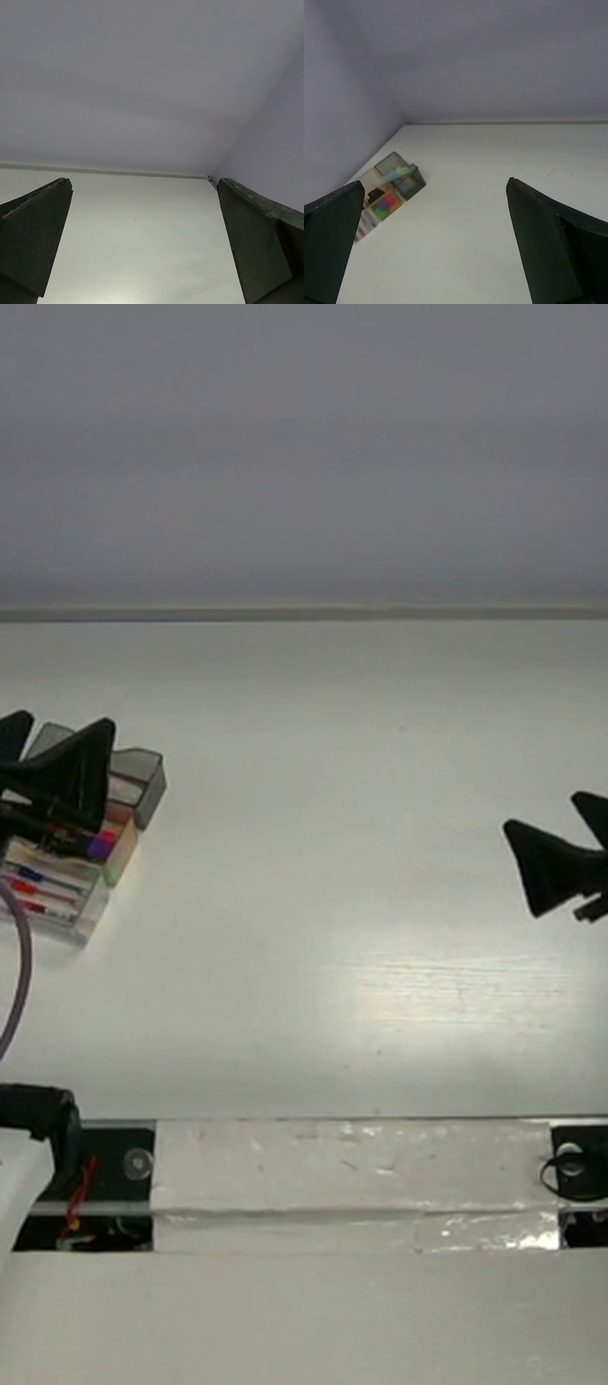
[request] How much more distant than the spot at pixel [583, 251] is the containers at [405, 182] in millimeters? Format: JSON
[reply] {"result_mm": 566}
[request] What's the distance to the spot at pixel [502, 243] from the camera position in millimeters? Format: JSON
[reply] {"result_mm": 466}
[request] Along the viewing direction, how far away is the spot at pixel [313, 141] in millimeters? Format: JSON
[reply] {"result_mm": 775}
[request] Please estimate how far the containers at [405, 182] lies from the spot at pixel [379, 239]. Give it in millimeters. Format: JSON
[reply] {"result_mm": 151}
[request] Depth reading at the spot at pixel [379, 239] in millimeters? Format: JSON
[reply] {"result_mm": 585}
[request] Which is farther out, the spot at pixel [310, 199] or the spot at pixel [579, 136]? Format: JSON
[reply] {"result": "spot at pixel [310, 199]"}
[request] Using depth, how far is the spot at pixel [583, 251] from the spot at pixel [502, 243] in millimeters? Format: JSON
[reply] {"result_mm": 424}
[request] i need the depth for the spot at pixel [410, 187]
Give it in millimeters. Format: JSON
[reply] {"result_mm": 651}
